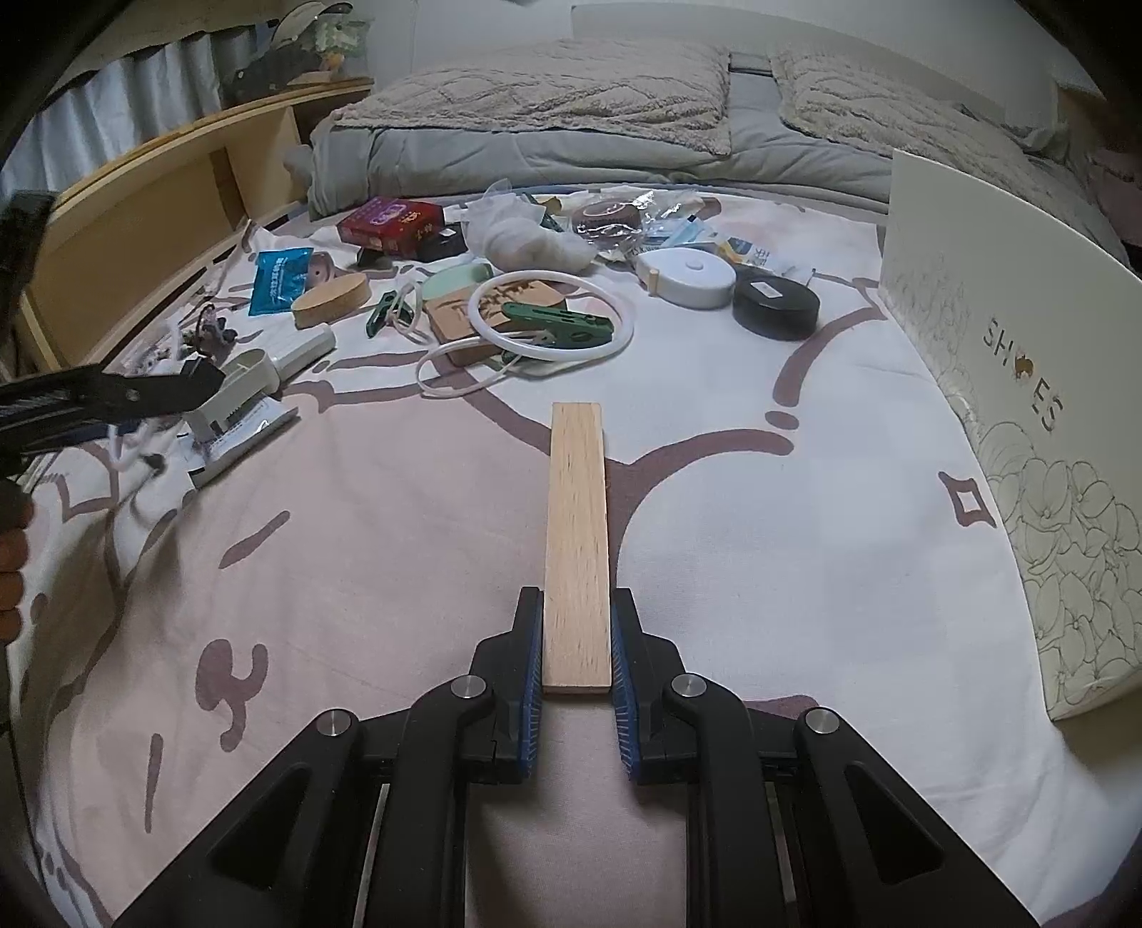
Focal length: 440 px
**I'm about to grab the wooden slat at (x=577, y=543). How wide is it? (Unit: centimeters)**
1.7

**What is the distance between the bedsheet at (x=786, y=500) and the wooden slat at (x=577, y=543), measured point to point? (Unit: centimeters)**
6.9

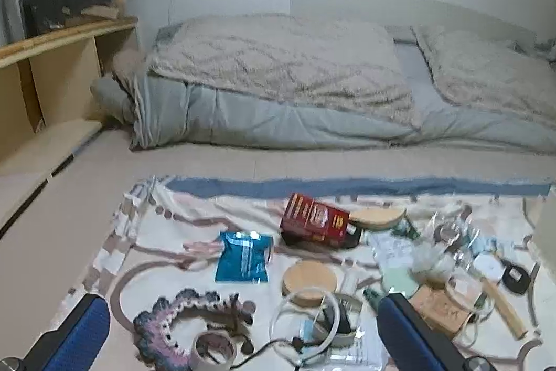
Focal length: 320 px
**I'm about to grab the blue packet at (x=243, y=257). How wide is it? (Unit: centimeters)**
6.1

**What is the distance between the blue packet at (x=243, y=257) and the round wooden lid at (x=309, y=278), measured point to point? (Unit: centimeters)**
8.6

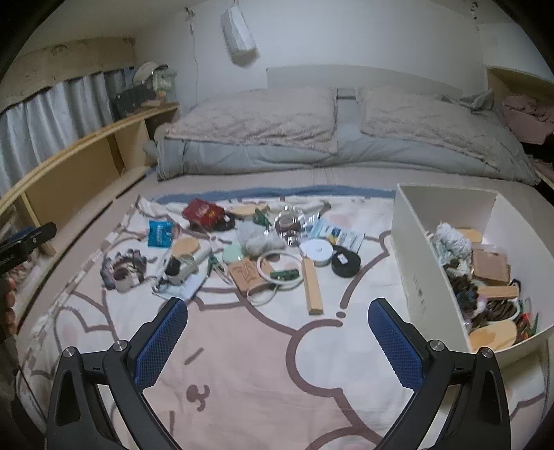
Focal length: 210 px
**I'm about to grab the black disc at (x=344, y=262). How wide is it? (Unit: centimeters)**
5.0

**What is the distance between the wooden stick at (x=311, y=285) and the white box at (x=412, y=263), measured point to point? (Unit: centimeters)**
15.2

